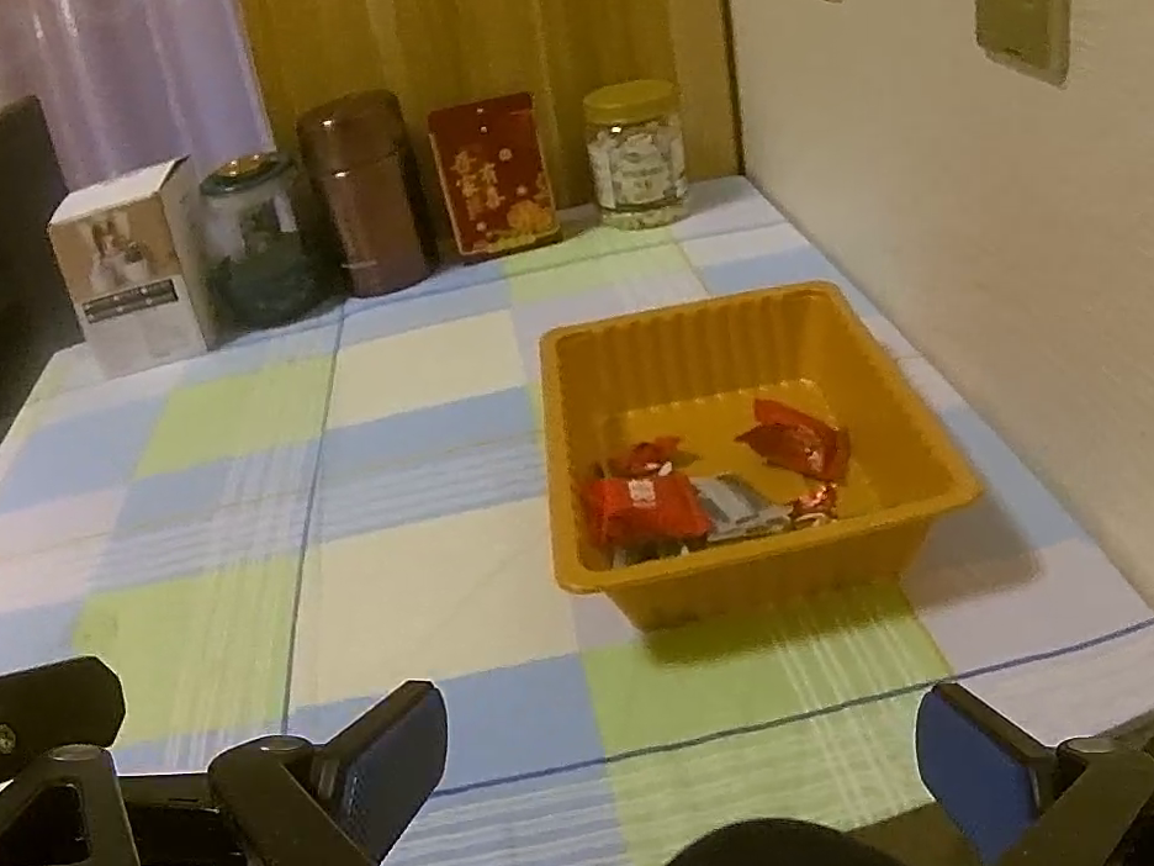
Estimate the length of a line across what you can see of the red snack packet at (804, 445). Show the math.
Physical size ~ 6.3 cm
Opposite edges: (756, 423), (847, 465)
Size in pixels = sqrt((847 - 756)**2 + (465 - 423)**2) = 100 px
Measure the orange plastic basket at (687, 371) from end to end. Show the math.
Physical size ~ 21.9 cm
Opposite edges: (547, 489), (935, 415)
Size in pixels = sqrt((935 - 547)**2 + (489 - 415)**2) = 395 px
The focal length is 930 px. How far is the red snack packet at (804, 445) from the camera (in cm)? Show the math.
Depth = focal length * physical size / size in pixels = 930 * 6.3 / 100 = 58.6 cm
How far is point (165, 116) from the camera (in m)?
1.540
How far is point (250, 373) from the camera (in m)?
0.809
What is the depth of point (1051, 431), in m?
0.527
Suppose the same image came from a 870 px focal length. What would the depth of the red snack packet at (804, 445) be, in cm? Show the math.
Depth = focal length * physical size / size in pixels = 870 * 6.3 / 100 = 54.8 cm
